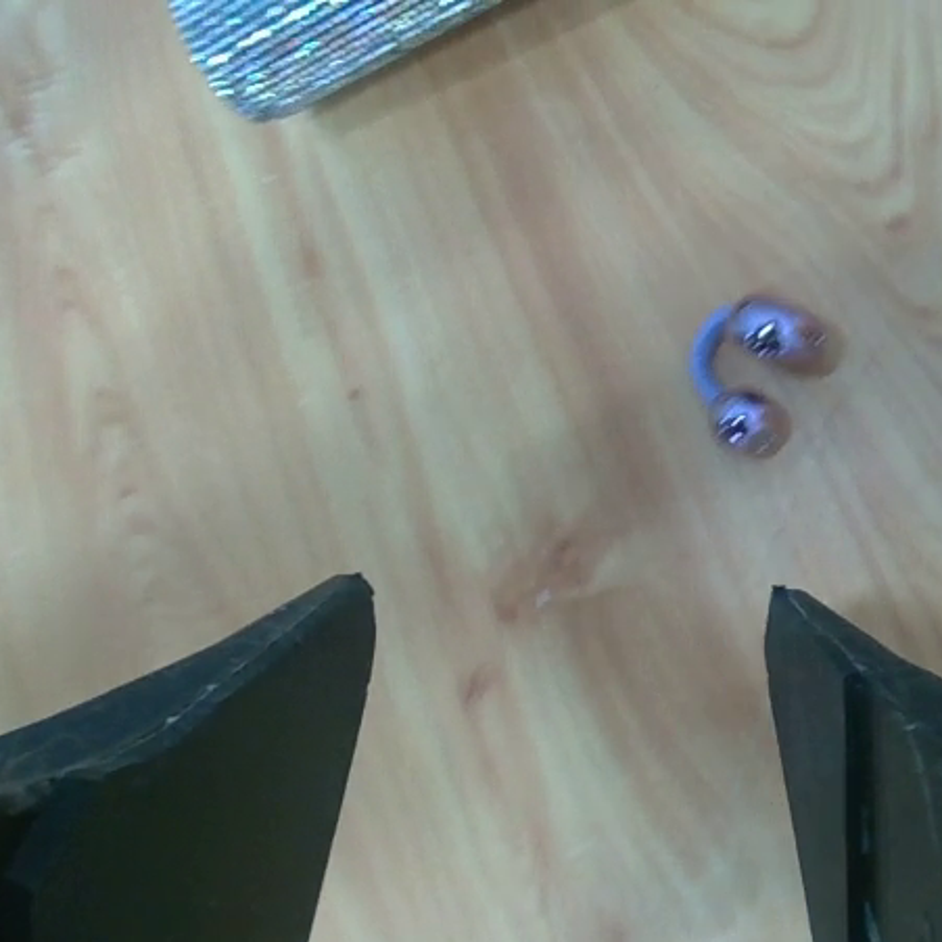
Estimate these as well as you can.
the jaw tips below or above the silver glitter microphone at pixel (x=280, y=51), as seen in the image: Below.
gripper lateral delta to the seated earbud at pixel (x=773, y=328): 3.8 cm right.
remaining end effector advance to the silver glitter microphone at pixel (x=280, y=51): 12.0 cm.
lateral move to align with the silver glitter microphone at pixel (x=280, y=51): 6.6 cm left.
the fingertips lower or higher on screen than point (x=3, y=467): Lower.
